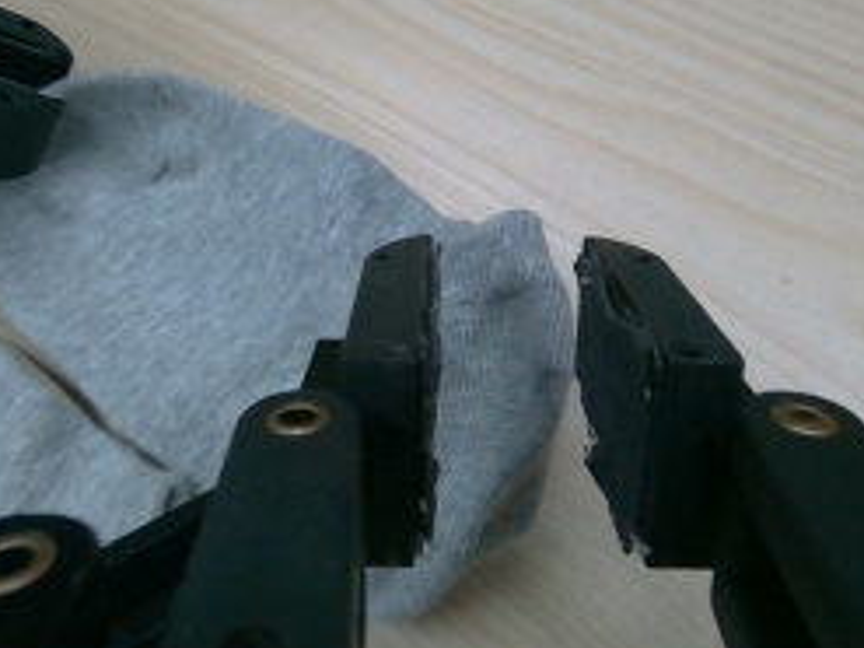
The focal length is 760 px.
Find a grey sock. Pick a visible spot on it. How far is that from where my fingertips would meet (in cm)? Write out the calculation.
Where the fingertips would meet: at (503, 296), depth: about 11.2 cm
Grey sock: at (169, 253), depth: about 17.4 cm
Forward = object depth - fingertip depth = 17.4 - 11.2 = 6.2 cm
Right of the fingertips: about -7.2 cm
Down from the fingertips: about -0.6 cm
Distance = sqrt(forward^2 + right^2 + down^2) = sqrt(6.2^2 + (-7.2)^2 + (-0.6)^2) = 9.5 cm
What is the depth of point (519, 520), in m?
0.136
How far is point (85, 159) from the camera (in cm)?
18.6
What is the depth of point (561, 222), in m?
0.174
